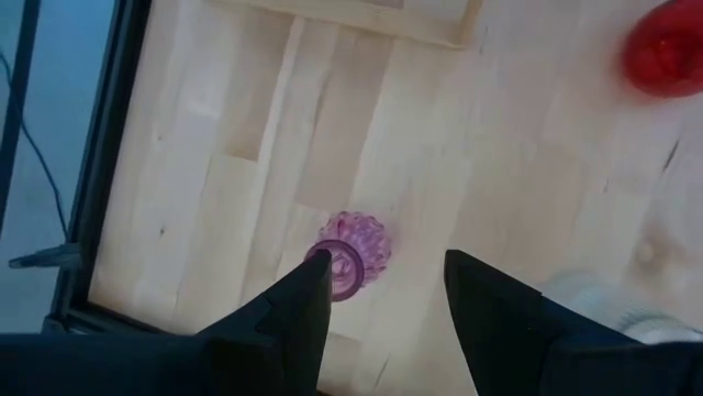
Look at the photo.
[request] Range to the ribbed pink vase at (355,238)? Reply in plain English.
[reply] 26.5 cm or so.
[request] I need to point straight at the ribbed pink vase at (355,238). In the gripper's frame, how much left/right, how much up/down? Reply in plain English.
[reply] Move the gripper 1.0 cm to the left and 6.0 cm down.
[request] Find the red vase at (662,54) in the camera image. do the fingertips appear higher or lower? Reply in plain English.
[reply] In the camera image, the fingertips appear lower than the red vase at (662,54).
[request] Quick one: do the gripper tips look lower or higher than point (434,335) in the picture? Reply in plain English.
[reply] The gripper tips are higher in the picture.
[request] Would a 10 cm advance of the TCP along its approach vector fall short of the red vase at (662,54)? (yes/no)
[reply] yes
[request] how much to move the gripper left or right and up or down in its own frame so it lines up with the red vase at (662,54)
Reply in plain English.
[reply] The in-plane displacement from the gripper axis to the red vase at (662,54) amounts to 20.8 cm to the right and 6.8 cm up.
